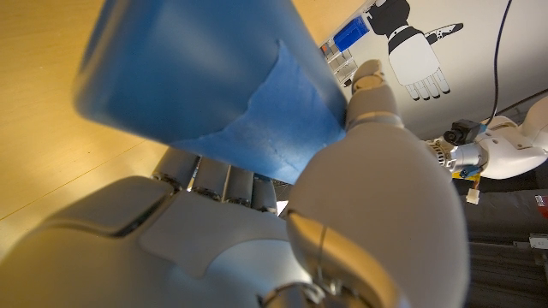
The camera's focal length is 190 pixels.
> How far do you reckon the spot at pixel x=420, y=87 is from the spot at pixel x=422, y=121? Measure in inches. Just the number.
24.1
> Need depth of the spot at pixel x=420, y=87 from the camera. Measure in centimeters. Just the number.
327.7
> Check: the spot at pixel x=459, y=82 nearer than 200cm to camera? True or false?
False.
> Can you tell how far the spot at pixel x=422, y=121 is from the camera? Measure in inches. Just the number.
140.1
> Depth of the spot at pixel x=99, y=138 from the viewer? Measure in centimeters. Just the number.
33.6
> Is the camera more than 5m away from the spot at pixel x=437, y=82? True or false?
False.
